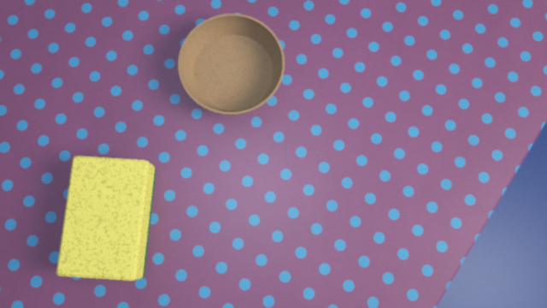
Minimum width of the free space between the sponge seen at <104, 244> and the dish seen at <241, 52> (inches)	2.6 inches
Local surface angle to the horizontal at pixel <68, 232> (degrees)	1°
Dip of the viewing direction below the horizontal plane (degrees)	79°
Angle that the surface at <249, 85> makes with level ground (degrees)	0°
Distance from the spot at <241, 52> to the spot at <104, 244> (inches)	8.2 inches
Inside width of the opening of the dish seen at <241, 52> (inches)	3.6 inches
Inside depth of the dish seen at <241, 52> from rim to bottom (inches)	0.9 inches
